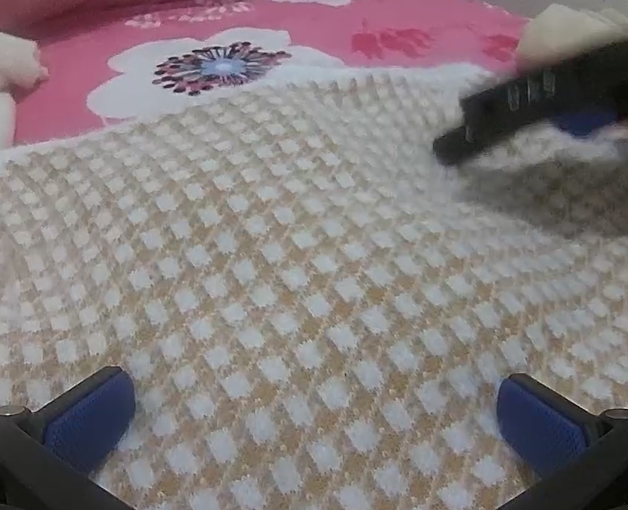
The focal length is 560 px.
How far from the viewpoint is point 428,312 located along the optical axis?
0.555ft

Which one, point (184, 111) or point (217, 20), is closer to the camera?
point (184, 111)

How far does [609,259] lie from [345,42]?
46.0 centimetres

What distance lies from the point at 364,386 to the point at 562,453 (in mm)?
59

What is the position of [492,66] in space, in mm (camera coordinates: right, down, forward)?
(193, -204, 570)

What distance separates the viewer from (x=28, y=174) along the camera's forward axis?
230 millimetres

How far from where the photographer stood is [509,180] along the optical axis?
248mm

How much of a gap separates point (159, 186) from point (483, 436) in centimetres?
14.9

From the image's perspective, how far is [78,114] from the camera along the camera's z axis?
1.360 ft

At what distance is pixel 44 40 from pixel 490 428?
0.62m

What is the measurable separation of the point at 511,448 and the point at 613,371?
0.05m

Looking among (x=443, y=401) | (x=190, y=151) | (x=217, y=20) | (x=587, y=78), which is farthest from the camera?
(x=217, y=20)

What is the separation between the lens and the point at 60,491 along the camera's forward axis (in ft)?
0.23

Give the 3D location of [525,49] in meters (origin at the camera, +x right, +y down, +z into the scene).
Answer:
(0.226, -0.219, 0.549)

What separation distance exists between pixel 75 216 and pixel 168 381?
0.313 feet

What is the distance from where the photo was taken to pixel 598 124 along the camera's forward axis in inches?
8.57

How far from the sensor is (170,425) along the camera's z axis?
13.6 cm

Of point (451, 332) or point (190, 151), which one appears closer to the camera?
point (451, 332)

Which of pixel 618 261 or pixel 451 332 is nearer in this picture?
pixel 451 332

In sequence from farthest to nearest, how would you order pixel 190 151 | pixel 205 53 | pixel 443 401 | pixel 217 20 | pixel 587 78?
pixel 217 20 > pixel 205 53 > pixel 190 151 > pixel 587 78 > pixel 443 401

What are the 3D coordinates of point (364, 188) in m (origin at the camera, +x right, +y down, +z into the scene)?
(0.020, -0.026, 0.224)

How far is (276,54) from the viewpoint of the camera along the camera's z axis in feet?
1.78

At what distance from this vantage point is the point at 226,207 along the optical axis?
0.21 meters
